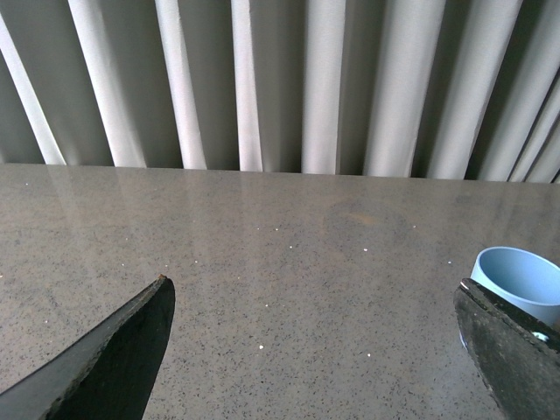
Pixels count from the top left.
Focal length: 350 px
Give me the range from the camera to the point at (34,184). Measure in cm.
68.8 cm
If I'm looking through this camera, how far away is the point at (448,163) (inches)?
27.3 in
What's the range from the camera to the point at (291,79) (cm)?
63.4 cm
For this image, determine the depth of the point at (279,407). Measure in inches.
12.2 in
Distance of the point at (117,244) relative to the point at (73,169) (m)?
0.344 m
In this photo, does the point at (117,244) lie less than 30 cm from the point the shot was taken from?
no
